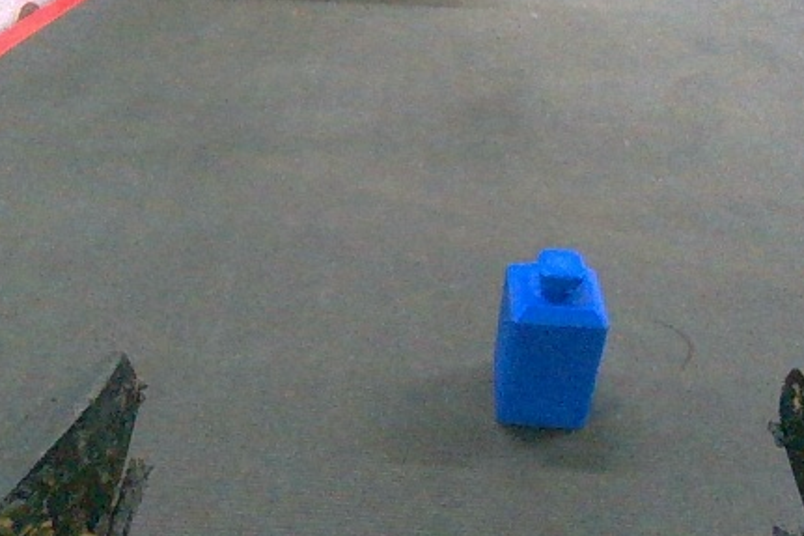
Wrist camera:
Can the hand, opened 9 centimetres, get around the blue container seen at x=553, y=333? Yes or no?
Yes.
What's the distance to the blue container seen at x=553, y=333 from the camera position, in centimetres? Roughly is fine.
About 35 centimetres.
